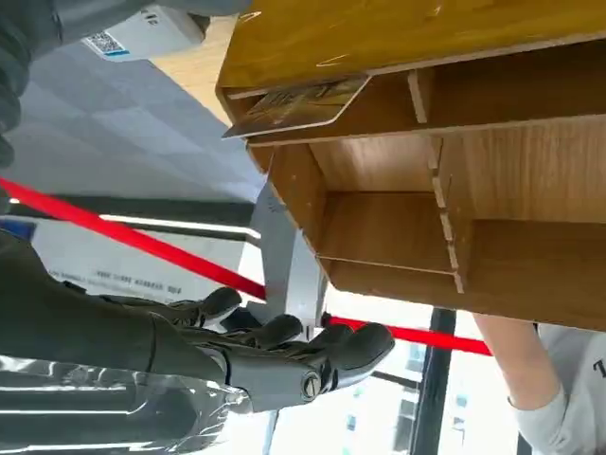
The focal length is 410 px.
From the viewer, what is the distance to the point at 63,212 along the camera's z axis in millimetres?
796

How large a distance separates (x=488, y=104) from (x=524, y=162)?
7.4 centimetres

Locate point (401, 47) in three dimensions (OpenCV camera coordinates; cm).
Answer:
(3.7, -6.9, 15.9)

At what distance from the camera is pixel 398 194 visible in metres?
0.281

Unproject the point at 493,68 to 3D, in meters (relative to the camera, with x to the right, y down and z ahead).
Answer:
(0.080, -0.066, 0.174)

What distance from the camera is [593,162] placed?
209 mm

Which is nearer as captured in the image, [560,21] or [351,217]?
[560,21]

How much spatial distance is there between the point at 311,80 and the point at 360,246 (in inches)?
5.09

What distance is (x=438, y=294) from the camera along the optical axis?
26.6 cm

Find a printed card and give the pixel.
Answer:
[294,104]

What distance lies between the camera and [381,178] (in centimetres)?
27.8

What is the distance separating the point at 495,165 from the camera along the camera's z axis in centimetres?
23.3

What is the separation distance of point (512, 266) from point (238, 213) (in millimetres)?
3300

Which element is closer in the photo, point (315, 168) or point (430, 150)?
point (430, 150)

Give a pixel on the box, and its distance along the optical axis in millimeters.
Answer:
(490, 191), 249 millimeters

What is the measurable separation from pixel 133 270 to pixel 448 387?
9.288ft

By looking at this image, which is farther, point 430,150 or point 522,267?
point 522,267

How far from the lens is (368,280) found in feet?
0.962

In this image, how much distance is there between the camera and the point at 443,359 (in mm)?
3236
